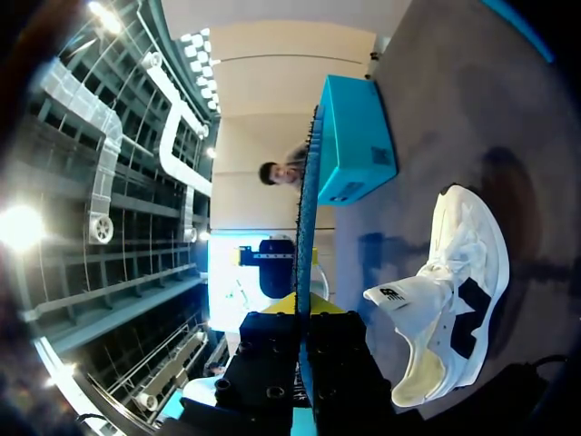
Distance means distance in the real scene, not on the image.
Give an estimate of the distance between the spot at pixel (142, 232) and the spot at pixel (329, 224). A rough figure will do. Close to 17 feet.
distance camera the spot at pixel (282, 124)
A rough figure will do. The camera is 7 feet from the spot at pixel (282, 124).
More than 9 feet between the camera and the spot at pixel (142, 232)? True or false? true
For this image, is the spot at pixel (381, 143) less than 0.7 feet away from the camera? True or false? false
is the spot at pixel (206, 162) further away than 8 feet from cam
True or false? true
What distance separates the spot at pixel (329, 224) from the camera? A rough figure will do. The camera is 7 feet from the spot at pixel (329, 224).
